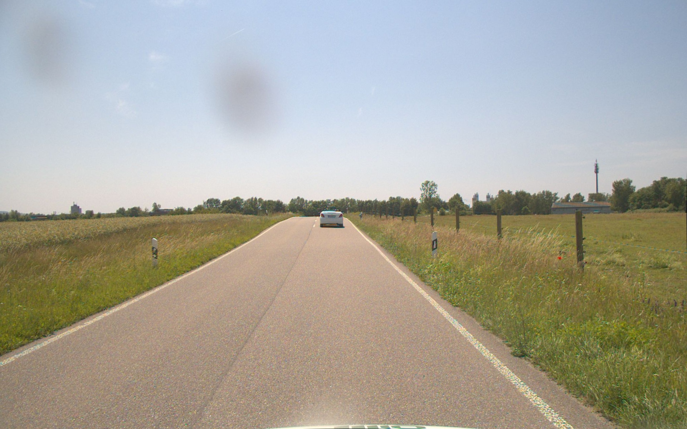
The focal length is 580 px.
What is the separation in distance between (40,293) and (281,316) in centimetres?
436

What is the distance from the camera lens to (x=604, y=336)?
20.1 feet

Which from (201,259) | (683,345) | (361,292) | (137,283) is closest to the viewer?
(683,345)

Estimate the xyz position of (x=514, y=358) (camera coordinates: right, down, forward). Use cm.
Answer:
(175, 148, 610)

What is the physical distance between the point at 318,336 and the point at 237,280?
248 inches

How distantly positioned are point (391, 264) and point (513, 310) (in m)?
8.90

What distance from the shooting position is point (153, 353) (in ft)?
21.0

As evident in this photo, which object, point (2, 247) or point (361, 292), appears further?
point (2, 247)

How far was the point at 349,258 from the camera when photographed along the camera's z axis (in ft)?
57.9

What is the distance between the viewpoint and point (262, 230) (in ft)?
120

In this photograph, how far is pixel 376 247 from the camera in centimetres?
2220

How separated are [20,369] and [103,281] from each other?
526 cm

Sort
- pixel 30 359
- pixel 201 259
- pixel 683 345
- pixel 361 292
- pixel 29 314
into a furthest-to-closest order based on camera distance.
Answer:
pixel 201 259 → pixel 361 292 → pixel 29 314 → pixel 30 359 → pixel 683 345

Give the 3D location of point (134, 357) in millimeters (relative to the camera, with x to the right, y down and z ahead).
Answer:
(-2317, 1503, 6231)

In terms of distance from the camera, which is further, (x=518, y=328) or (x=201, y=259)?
(x=201, y=259)

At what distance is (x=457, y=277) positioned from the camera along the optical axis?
36.9ft

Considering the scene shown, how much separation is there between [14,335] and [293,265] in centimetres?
895

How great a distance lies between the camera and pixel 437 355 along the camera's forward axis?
606cm

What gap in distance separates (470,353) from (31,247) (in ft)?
52.3

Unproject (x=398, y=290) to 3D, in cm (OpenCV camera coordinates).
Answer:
(94, 144, 1103)

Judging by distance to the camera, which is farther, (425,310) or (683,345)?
(425,310)

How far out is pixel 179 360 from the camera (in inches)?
240

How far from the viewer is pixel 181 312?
8.90 metres
